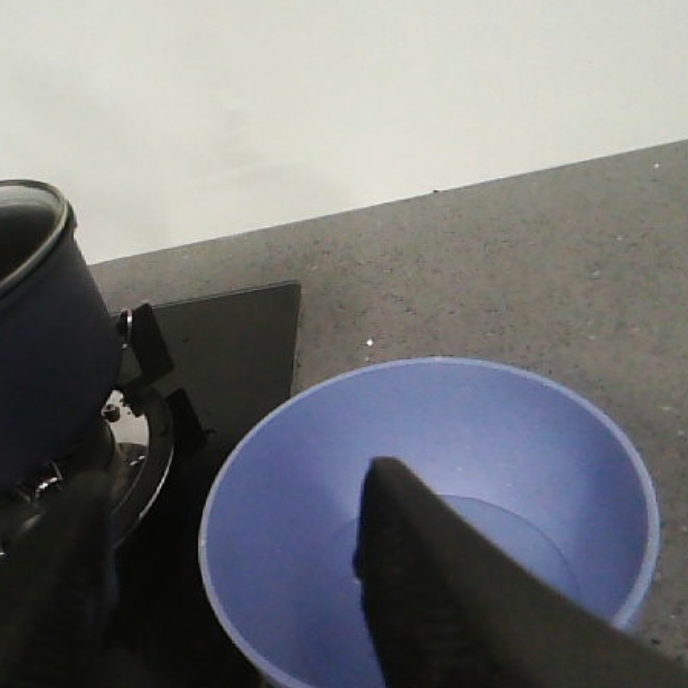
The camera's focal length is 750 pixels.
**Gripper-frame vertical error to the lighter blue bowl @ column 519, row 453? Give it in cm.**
Shift 8.8 cm down.

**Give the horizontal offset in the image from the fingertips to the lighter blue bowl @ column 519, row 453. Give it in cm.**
Roughly 11.5 cm to the right.

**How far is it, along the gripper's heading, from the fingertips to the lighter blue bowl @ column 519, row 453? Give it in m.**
About 0.163 m.

